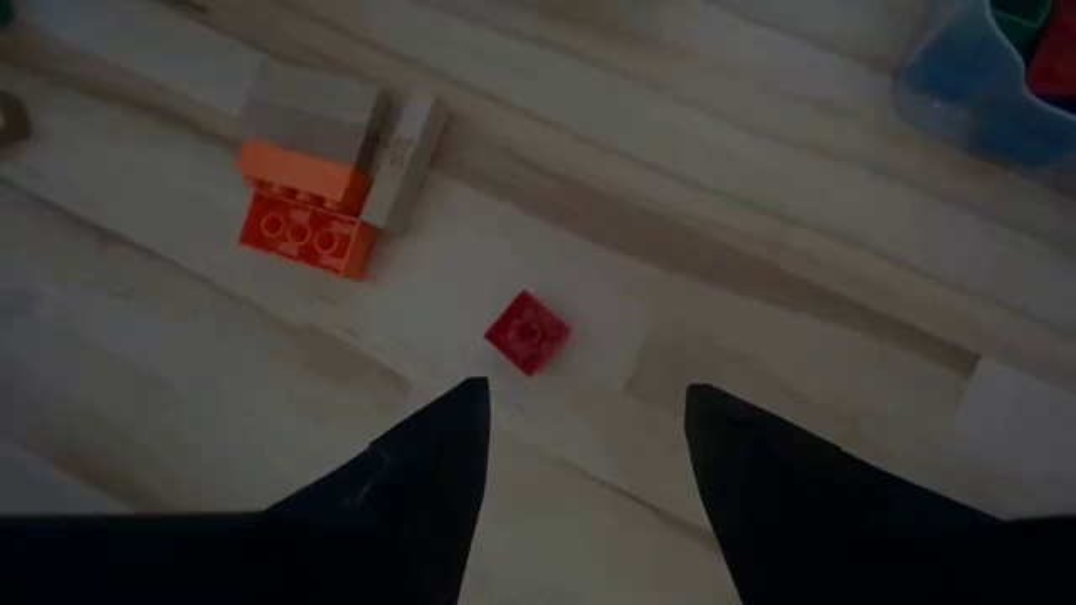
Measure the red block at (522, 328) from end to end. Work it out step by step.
Real size ≈ 3.3 cm
Opposite edges: (503, 312), (553, 355)
Apparent size = √((553 − 503)² + (355 − 312)²) = 66 px
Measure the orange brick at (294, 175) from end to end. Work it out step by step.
Real size ≈ 6.9 cm
Opposite edges: (239, 159), (365, 196)
Apparent size = √((365 − 239)² + (196 − 159)²) = 131 px
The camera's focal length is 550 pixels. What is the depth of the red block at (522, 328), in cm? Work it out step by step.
Depth = focal length × real size / apparent size = 550 × 3.3 / 66 = 27.5 cm
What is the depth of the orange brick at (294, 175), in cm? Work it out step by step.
Depth = focal length × real size / apparent size = 550 × 6.9 / 131 = 29.0 cm
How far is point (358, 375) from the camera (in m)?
0.303
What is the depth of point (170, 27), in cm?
32.9
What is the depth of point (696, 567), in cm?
27.6
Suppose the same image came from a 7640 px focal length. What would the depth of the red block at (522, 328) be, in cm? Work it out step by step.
Depth = focal length × real size / apparent size = 7640 × 3.3 / 66 = 382.0 cm
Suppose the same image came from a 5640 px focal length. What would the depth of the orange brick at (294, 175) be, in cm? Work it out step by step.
Depth = focal length × real size / apparent size = 5640 × 6.9 / 131 = 297.1 cm
